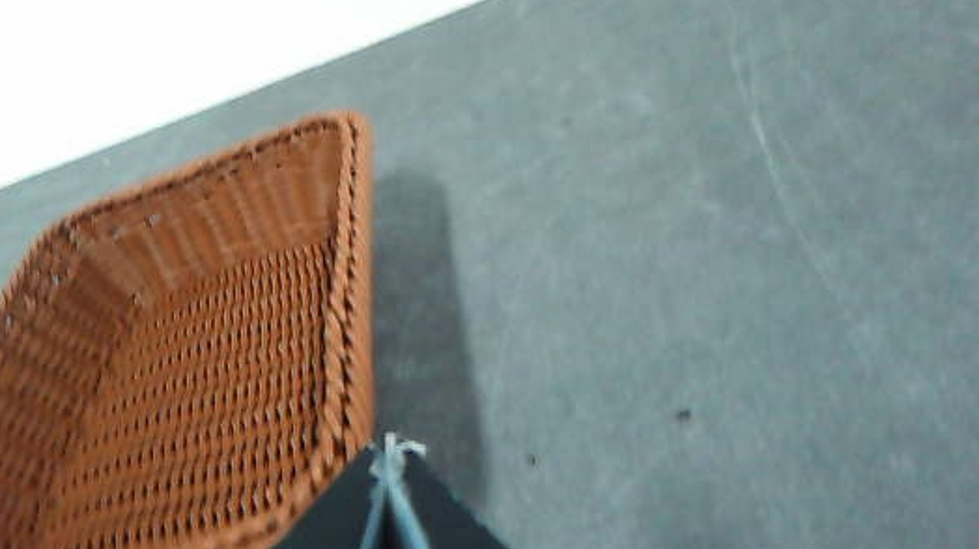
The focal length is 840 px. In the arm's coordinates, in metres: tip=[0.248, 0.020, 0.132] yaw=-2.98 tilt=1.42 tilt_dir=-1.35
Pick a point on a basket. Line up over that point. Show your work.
Basket: pixel (141, 419)
Going straight down, the gripper lands: below the image
Offset right in the image: about -0.159 m
Offset up in the image: about 0.198 m
Image right, in the arm's axes = (cos(yaw), sin(yaw)) = (cos(-2.98), sin(-2.98)) = (-0.987, -0.161)
Image up, in the arm's axes = (-sin(yaw), cos(yaw)) = (0.161, -0.987)
Move = offset right * image right + offset up * image up = -0.159 * (-0.987, -0.161) + 0.198 * (0.161, -0.987) = (0.189, -0.170) m
Target = tip + move = (0.248, 0.020) + (0.189, -0.170) = (0.437, -0.150) m
Length of the move = sqrt(0.189^2 + (-0.170)^2) = 0.254 m
Lined up before moving (within 0.02 m)? 0.254 >= 0.02, so no
